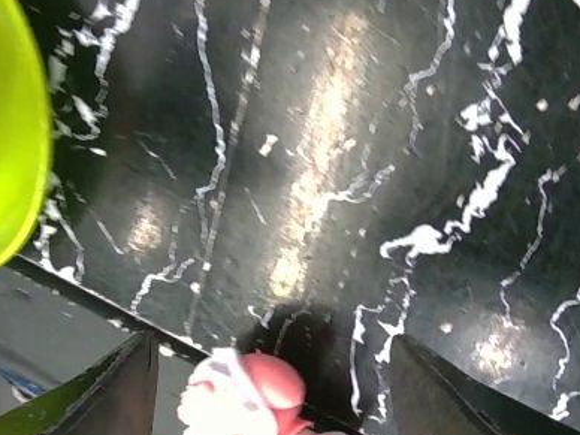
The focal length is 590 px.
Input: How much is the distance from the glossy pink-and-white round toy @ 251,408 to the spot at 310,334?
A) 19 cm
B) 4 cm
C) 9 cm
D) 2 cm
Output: B
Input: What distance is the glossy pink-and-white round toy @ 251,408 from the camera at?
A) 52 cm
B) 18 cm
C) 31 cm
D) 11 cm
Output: B
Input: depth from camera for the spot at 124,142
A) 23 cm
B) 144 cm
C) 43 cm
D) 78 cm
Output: A
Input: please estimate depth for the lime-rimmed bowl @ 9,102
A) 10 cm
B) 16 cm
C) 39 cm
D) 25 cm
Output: D
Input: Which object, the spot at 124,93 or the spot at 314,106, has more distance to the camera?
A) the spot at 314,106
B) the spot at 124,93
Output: B
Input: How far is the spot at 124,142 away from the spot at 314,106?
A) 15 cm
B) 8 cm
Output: B
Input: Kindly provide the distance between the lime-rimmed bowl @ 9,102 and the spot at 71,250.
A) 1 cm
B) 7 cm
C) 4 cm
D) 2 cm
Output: B
